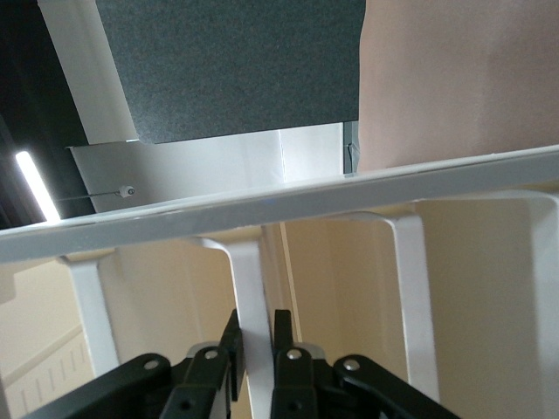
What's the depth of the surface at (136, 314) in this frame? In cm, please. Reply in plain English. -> Somewhere near 16.1 centimeters.
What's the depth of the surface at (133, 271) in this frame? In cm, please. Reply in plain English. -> Around 16.3 centimeters.
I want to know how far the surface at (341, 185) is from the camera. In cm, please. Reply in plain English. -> I'd say 12.3 centimeters.
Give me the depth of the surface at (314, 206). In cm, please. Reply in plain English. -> The depth is 12.4 centimeters.
